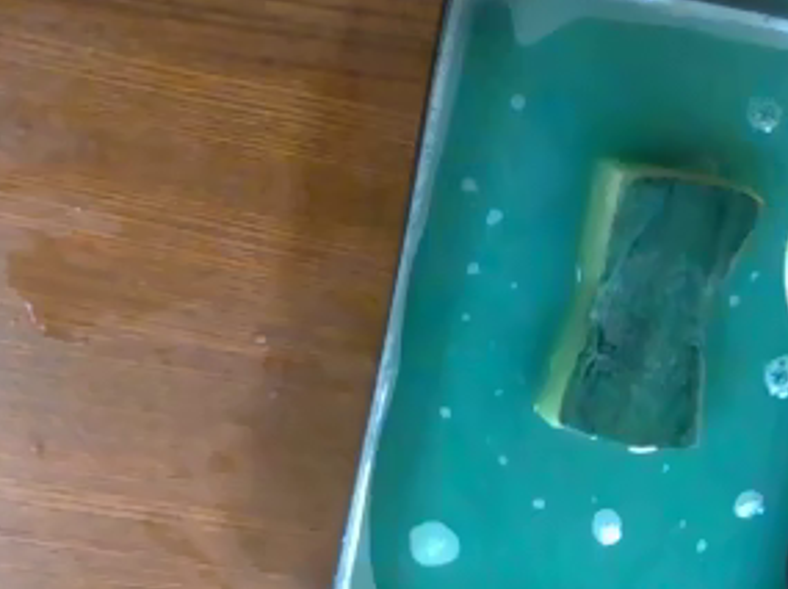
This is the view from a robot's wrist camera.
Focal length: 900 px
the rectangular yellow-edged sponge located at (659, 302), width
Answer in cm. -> 4.6 cm.
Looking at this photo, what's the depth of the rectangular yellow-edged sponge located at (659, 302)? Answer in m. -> 0.296 m.
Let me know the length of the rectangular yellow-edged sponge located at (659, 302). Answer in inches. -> 3.7 in.
